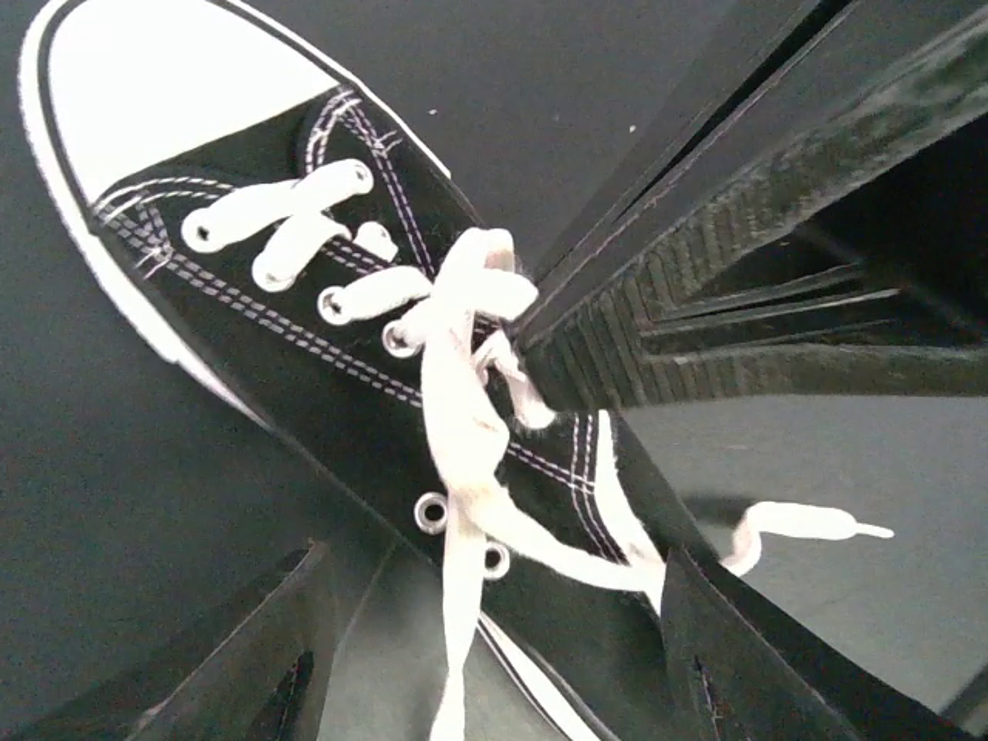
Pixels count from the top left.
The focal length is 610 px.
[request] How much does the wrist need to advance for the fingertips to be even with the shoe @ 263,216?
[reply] It's 63 millimeters.
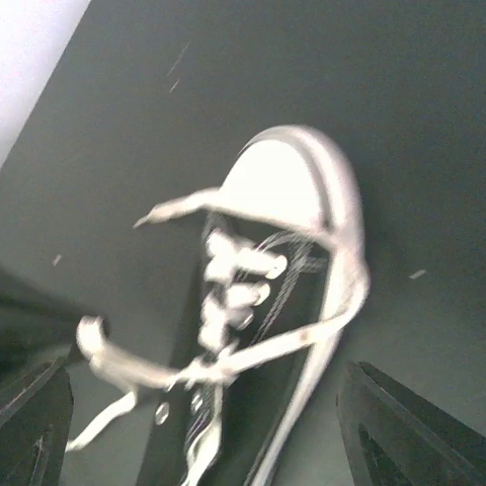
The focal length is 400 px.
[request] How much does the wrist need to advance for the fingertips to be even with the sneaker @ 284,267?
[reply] It's 99 millimeters.
